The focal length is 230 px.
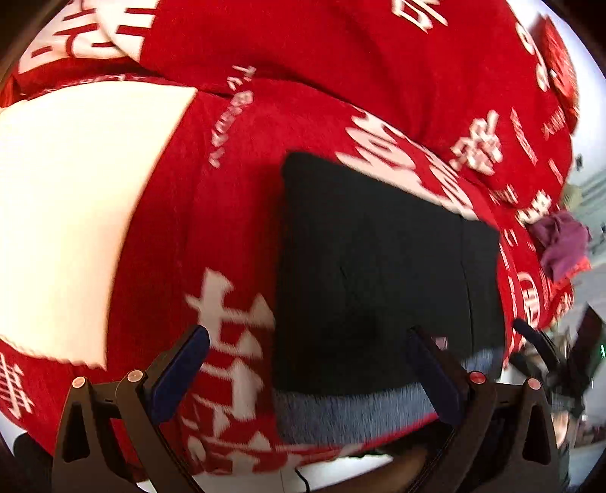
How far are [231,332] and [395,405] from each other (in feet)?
0.42

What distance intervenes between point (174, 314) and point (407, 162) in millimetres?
421

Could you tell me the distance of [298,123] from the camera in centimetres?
29.9

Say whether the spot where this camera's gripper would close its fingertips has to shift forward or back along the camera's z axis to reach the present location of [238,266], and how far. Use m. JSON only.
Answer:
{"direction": "forward", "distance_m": 0.056}

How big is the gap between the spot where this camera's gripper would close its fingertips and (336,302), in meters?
0.02

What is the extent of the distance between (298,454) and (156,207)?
0.26 metres

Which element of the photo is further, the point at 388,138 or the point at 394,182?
the point at 388,138

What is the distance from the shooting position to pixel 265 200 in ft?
0.73

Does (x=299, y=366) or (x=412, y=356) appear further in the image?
(x=299, y=366)

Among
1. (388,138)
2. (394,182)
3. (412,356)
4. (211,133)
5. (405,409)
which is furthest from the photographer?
(388,138)

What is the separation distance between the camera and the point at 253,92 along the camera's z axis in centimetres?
31.2

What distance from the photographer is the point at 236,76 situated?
0.963 ft

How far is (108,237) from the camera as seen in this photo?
0.472 ft

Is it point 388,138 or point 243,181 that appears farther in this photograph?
point 388,138

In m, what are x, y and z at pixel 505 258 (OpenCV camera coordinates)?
(0.498, 0.002, 0.419)

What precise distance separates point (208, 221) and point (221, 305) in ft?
0.26

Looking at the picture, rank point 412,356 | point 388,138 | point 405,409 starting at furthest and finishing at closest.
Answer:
point 388,138 → point 405,409 → point 412,356

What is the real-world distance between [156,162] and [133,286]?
0.13 m

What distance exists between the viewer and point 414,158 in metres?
0.40

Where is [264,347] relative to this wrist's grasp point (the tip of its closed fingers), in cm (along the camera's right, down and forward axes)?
(-3.1, 3.3, 3.6)

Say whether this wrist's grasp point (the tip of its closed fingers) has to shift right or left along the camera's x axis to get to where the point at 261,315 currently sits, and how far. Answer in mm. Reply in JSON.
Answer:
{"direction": "left", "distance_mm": 34}

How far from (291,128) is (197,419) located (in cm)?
34.7

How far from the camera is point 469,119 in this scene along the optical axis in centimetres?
37.0

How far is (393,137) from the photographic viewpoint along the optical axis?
40.7 cm

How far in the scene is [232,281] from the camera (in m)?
0.18

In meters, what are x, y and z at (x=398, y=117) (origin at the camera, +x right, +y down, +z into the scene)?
(0.190, -0.286, 0.384)

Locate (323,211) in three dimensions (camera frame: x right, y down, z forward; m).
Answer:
(0.013, -0.033, 0.161)
